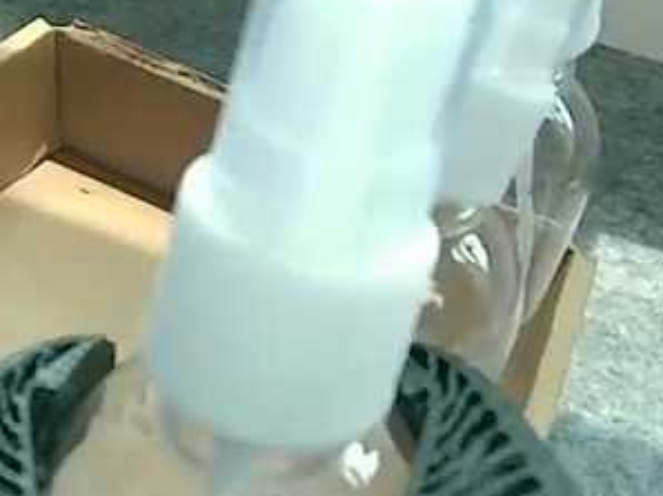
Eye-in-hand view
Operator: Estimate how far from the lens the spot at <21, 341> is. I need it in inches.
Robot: About 9.2 in.
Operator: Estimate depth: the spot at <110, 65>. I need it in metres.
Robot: It's 0.257 m away.
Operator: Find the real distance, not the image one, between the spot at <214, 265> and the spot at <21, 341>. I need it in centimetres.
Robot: roughly 15.5 cm
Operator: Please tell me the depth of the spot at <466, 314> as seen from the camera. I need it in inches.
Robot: About 6.1 in.
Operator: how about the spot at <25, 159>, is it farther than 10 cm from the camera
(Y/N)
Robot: Y
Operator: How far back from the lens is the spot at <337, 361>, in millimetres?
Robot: It's about 95 mm away.
